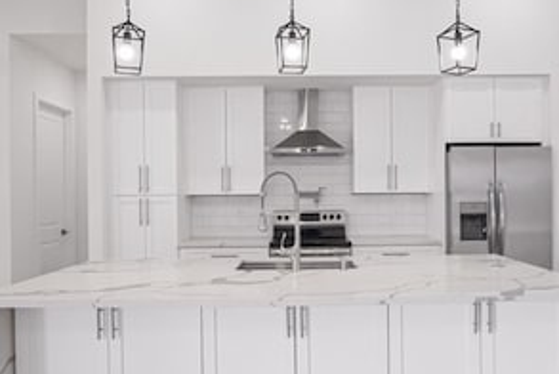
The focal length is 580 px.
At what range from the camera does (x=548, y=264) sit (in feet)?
15.8

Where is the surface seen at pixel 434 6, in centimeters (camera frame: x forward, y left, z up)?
(488, -132, 153)

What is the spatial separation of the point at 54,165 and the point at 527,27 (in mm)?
5084

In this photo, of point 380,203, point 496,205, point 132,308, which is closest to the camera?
point 132,308

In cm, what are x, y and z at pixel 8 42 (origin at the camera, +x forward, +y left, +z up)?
(560, 254, 136)

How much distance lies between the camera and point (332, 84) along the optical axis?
5354 mm

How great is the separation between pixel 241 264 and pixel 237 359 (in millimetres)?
812

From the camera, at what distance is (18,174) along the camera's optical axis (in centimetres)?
575

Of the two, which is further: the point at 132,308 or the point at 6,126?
the point at 6,126

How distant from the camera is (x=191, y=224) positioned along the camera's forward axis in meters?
5.58

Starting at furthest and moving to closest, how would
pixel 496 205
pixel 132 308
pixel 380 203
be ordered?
pixel 380 203 → pixel 496 205 → pixel 132 308

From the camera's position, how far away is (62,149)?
6.89 metres

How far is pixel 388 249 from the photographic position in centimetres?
493

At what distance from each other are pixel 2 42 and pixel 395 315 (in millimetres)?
4741

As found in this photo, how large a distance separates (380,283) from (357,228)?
10.0ft

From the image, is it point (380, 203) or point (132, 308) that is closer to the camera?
point (132, 308)

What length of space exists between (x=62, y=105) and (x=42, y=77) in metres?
0.51

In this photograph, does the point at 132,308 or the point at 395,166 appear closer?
the point at 132,308

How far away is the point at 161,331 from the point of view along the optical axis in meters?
2.68

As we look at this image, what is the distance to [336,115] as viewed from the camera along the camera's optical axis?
5579 mm

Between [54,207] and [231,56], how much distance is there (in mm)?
2986

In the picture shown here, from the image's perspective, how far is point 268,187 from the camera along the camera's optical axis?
557 centimetres

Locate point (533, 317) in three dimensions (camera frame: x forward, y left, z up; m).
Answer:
(2.64, -1.18, -0.61)
